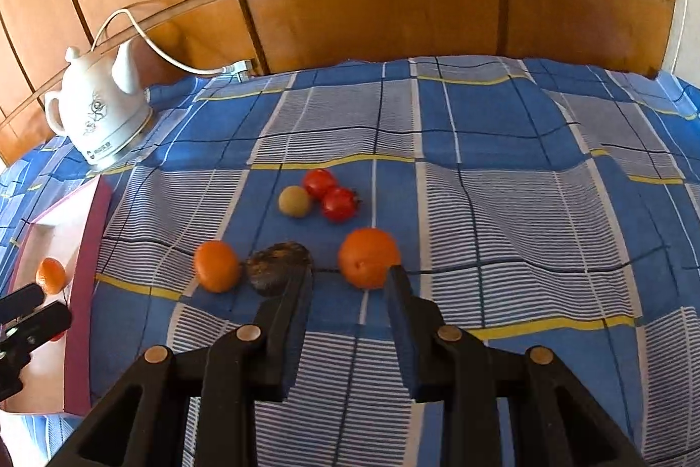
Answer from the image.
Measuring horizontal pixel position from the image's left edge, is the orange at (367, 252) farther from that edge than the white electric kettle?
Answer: yes
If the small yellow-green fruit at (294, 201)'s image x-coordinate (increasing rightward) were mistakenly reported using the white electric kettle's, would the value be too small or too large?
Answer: too small
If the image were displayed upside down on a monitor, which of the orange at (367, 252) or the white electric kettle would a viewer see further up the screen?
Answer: the orange
